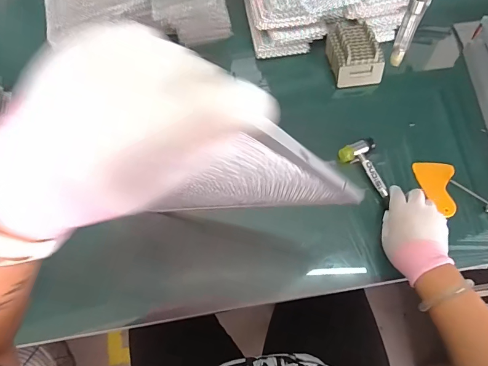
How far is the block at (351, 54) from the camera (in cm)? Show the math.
Edge pixels: (355, 19), (355, 87)
Physical size ≈ 12.8 cm
Apparent size = 87 - 19 = 68 px
Focal length ≈ 340 px
Distance = focal length × physical size / apparent size = 340 × 12.8 / 68 = 64.0 cm
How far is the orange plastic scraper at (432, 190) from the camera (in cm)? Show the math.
Edge pixels: (447, 164), (447, 219)
Physical size ≈ 9.5 cm
Apparent size = 219 - 164 = 55 px
Distance = focal length × physical size / apparent size = 340 × 9.5 / 55 = 58.7 cm
